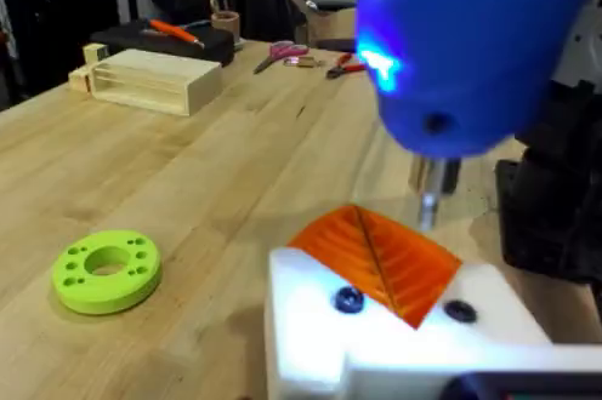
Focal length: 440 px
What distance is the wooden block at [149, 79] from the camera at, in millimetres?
It's roughly 684 millimetres from the lens.
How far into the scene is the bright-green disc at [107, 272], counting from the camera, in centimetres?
Maybe 39.0 centimetres.
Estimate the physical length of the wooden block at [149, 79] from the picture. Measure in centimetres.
21.5 centimetres or so.
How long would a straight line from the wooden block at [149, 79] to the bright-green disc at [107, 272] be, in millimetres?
Best guess: 382 millimetres.
